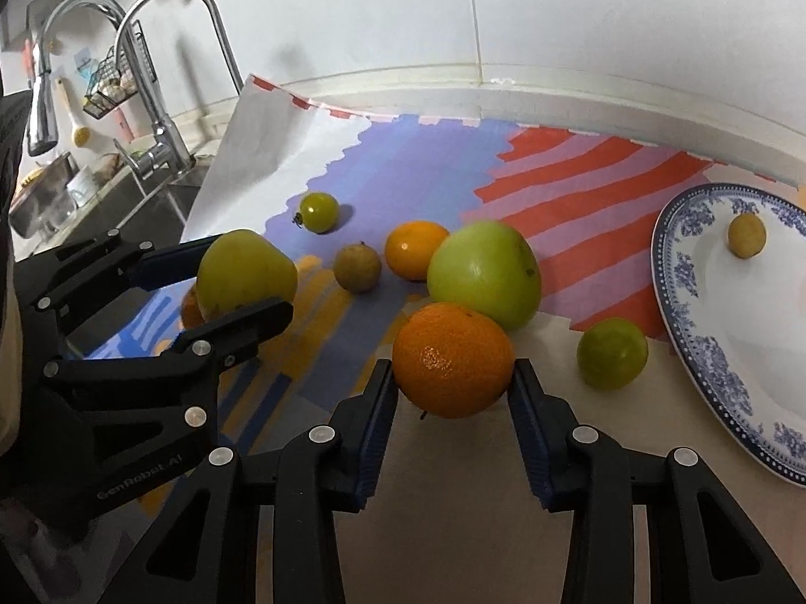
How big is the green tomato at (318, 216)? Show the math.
Real span ≈ 2.8 cm
Edge pixels: (313, 233), (327, 192)
Span in pixels = sqrt((327 - 313)^2 + (233 - 192)^2) = 43 px
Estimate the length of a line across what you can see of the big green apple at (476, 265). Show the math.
Real span ≈ 4.4 cm
Edge pixels: (437, 249), (541, 291)
Span in pixels = sqrt((541 - 437)^2 + (291 - 249)^2) = 112 px
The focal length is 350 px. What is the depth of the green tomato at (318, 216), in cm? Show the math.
Depth = focal length * real span / span in pixels = 350 * 2.8 / 43 = 22.8 cm
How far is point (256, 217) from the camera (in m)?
0.258
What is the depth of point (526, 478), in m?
0.113
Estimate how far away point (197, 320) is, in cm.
15.0
